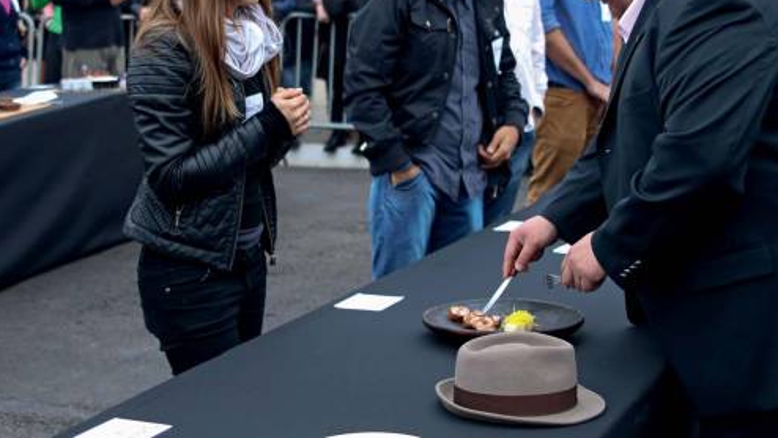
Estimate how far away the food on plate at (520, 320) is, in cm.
293.8
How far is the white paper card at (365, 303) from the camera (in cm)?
331.6
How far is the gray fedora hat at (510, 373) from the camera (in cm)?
244.1
